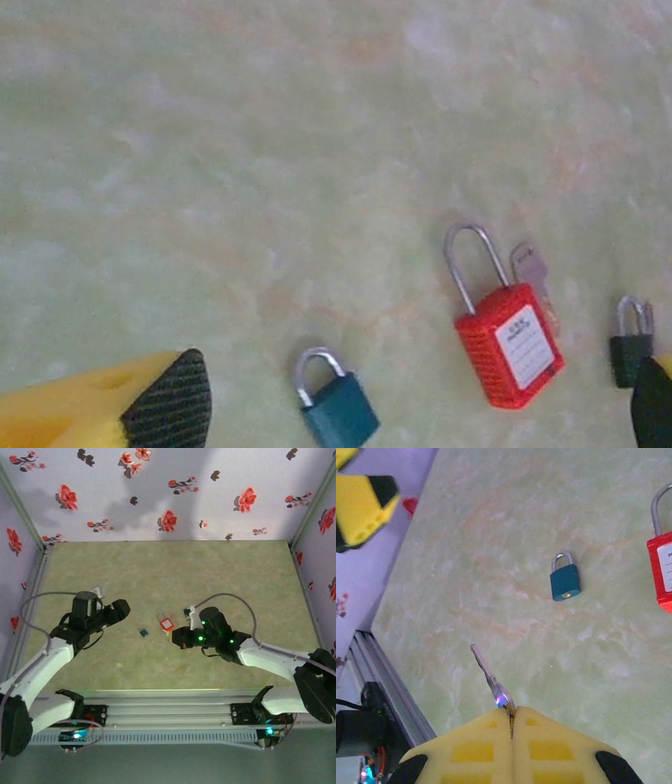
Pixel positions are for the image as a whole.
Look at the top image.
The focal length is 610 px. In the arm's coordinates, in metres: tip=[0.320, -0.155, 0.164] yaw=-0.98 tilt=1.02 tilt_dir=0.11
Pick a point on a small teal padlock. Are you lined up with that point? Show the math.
Small teal padlock: at (334, 400)
Where the gripper would land if lowered straight down: (158, 357)
Gap right in the image ≈ 0.065 m
Gap up in the image ≈ -0.013 m
Image right, in the arm's axes = (cos(yaw), sin(yaw)) = (cos(-0.98), sin(-0.98)) = (0.557, -0.830)
Image up, in the arm's axes = (-sin(yaw), cos(yaw)) = (0.830, 0.557)
Move = gap right · image right + gap up · image up = 0.065 · (0.557, -0.830) + (-0.013) · (0.830, 0.557) = (0.025, -0.061) m
New position = tip + move = (0.320, -0.155) + (0.025, -0.061) = (0.345, -0.216) m
Distance to move = √(0.025² + (-0.061)²) = 0.066 m
Lined up (within 0.02 m)? 0.066 ≥ 0.02, so no
